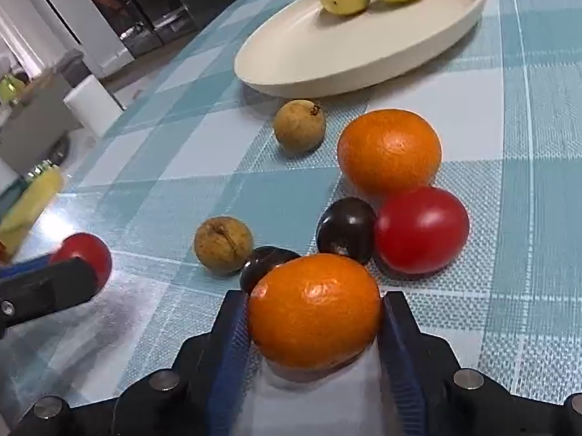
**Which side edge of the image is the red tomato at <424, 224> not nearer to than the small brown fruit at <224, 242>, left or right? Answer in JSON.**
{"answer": "left"}

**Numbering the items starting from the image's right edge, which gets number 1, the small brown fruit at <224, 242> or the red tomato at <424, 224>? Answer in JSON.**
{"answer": "the red tomato"}

